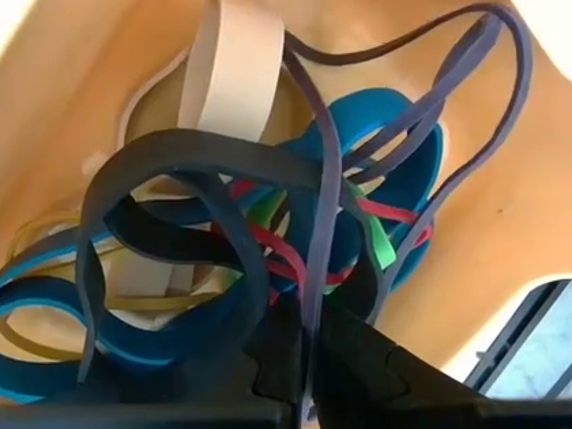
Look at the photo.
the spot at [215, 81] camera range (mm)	92
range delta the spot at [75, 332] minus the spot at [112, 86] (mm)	20
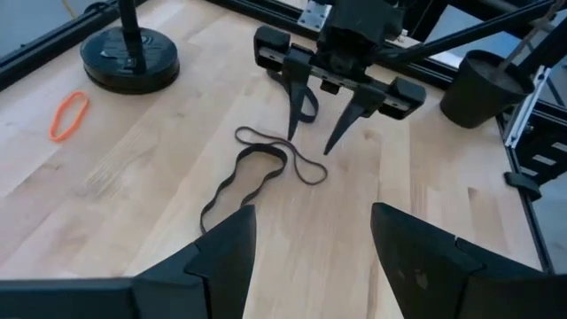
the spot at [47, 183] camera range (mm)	296
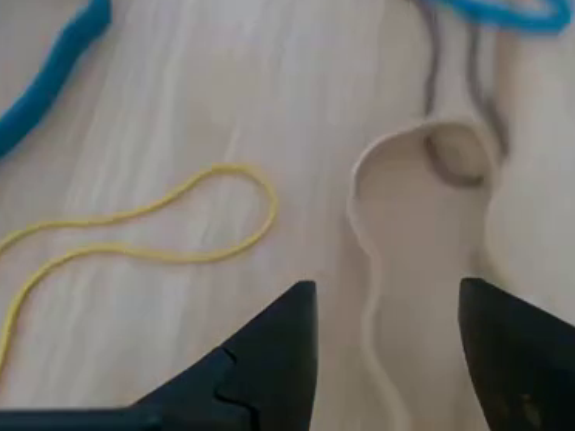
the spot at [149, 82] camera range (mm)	184
